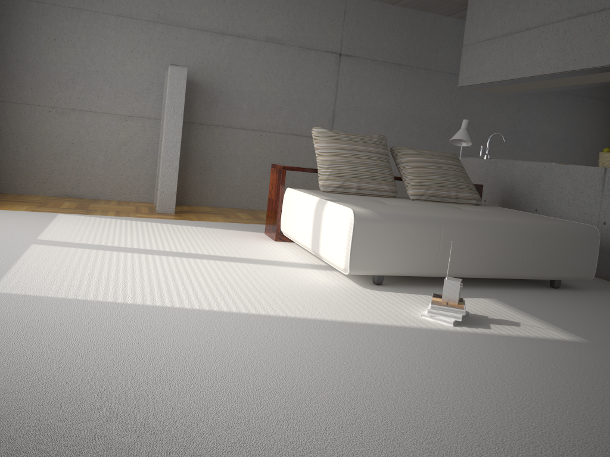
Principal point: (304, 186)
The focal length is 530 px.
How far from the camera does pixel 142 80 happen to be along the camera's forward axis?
264 inches

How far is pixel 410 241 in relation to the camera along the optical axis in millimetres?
3582

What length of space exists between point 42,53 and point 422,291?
5326mm

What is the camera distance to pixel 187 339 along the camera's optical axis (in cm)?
228

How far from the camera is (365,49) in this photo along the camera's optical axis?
7634 mm

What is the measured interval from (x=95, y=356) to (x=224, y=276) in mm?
1453

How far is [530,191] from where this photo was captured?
5.72 m

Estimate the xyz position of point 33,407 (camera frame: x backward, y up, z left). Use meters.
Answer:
(-1.60, -0.67, 0.83)

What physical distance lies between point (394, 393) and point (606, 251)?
3701mm

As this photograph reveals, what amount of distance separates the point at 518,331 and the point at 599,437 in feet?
3.73

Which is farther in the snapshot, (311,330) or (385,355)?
(311,330)

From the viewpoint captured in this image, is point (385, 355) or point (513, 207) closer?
point (385, 355)

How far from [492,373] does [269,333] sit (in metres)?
1.00

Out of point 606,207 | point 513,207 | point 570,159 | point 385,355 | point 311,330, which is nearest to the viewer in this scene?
point 385,355

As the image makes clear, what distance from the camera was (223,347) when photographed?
2.23 meters

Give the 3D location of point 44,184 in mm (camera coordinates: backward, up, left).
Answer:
(-6459, 28, 3197)

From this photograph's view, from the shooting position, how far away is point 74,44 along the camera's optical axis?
6.42m

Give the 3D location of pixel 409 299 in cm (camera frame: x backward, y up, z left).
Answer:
(-334, -72, -66)

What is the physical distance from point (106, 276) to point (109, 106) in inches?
158

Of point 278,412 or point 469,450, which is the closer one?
point 469,450

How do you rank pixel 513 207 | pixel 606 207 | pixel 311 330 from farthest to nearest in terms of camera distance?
pixel 513 207 → pixel 606 207 → pixel 311 330

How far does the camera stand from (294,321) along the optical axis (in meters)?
2.68

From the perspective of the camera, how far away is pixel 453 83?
8.15m
